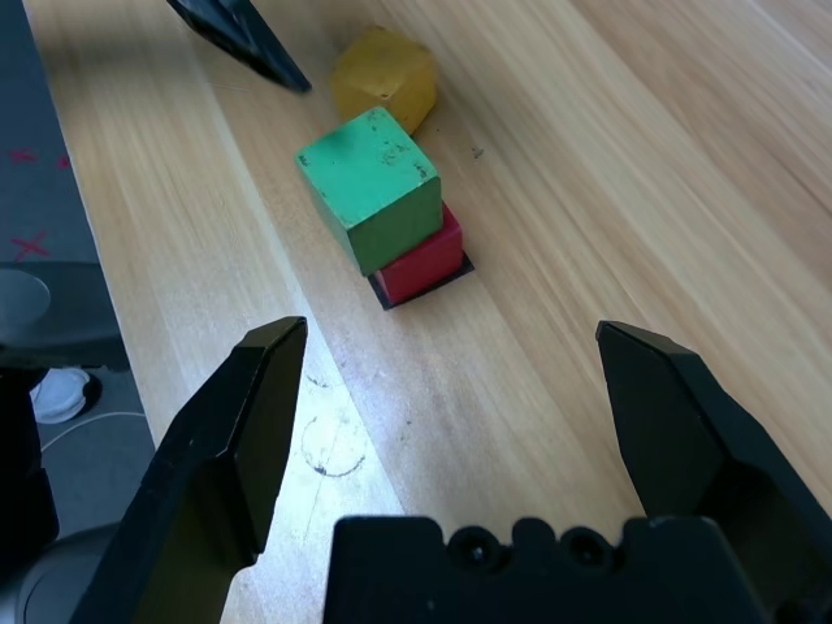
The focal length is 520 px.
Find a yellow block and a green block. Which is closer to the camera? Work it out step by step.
Yellow block: pixel (384, 78), depth ~ 25.6 cm
Green block: pixel (371, 186), depth ~ 18.8 cm
Compare the depths: 18.8 < 25.6
Closer to the camera: green block
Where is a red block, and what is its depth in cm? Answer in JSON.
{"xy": [423, 260], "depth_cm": 22.7}
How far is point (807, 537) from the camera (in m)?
0.07
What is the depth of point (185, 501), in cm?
7.4
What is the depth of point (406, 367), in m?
0.24
